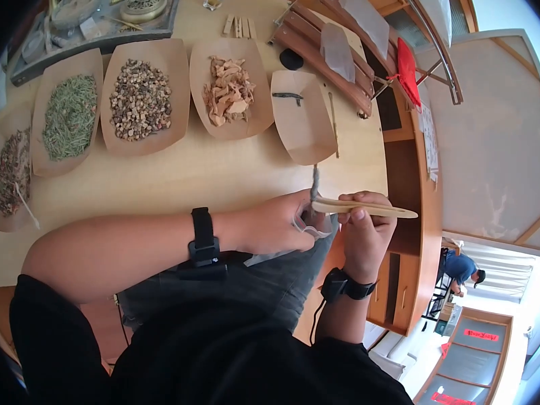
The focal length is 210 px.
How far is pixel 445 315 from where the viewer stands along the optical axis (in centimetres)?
153.5

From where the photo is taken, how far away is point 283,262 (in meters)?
0.506

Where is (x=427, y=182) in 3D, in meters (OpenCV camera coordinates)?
(0.587, -0.076, 0.611)

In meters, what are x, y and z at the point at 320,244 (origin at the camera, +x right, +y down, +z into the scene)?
(0.133, 0.112, 0.532)

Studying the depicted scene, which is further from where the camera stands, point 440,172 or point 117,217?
point 440,172

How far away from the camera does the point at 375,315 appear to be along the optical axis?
2.987ft

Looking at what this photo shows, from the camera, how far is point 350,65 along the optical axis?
32.7cm

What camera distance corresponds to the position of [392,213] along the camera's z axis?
0.833 feet

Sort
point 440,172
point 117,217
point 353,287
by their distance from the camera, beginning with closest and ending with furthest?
1. point 117,217
2. point 353,287
3. point 440,172

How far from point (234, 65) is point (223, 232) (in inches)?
10.05

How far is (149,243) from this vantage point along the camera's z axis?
0.205 m

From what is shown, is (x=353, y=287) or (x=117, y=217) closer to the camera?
(x=117, y=217)

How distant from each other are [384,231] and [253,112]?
26.8 cm

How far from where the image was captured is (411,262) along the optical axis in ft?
2.381

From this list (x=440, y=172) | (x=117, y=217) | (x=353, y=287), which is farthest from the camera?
(x=440, y=172)

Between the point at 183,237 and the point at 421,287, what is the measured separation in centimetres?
99.1

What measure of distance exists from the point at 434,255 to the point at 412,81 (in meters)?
0.868

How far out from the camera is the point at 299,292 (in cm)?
50.4

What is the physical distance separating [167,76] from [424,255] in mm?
973

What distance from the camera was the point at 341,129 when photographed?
41.5 centimetres

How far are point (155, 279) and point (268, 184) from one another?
0.969 feet

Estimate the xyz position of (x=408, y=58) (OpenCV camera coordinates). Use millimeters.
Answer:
(293, -314, 289)
